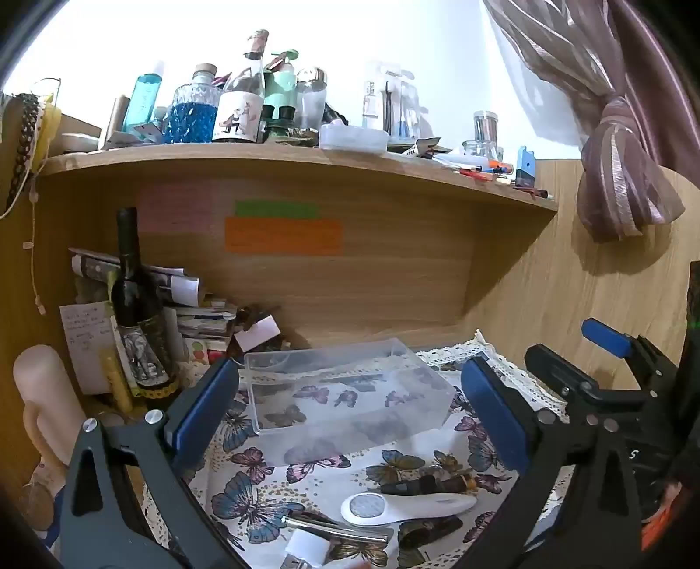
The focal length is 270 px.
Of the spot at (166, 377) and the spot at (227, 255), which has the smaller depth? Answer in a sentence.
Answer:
Comparing the spot at (166, 377) with the spot at (227, 255), the nearer to the camera is the spot at (166, 377).
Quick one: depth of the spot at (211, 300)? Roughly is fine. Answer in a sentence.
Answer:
The z-distance from the camera to the spot at (211, 300) is 406 mm.
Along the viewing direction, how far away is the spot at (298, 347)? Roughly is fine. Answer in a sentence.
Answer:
The z-distance from the camera to the spot at (298, 347) is 521 mm.
